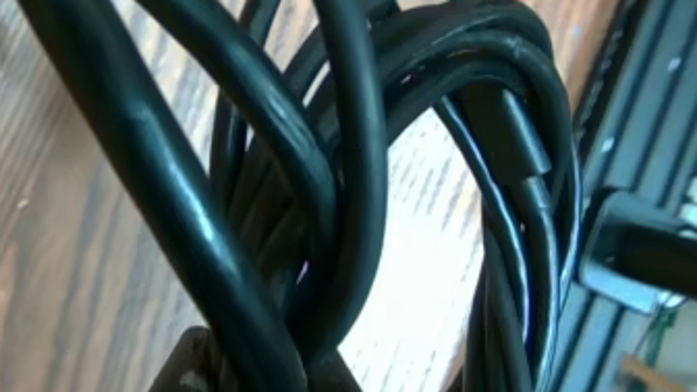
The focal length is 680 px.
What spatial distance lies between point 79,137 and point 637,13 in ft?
0.83

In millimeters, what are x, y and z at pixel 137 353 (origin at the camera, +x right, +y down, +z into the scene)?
(-79, 58, 250)

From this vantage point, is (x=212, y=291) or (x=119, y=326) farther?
(x=119, y=326)

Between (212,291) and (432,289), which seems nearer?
(212,291)

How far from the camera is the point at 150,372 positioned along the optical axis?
25.3cm

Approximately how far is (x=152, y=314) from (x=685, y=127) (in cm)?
25.5

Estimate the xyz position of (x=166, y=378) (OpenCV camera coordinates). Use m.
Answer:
(-0.021, 0.021, 0.077)

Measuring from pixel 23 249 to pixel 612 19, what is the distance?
0.28 meters

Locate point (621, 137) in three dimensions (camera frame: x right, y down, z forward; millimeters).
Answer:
(121, -27, 317)

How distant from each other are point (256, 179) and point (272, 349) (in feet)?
0.09

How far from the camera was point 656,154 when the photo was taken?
325 mm

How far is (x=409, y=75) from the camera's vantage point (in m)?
0.11

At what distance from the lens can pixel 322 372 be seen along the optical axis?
8.2 centimetres

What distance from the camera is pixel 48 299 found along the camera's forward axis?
23.2cm

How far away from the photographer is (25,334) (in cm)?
23.0

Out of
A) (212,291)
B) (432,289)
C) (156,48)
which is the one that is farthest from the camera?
(432,289)

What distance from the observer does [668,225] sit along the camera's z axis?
325 mm

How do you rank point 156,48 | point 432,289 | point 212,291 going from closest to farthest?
point 212,291
point 156,48
point 432,289

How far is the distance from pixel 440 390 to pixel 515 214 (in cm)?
19.9

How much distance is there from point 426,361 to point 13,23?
21.8 cm

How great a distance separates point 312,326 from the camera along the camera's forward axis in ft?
0.30

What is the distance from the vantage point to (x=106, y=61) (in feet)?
0.20
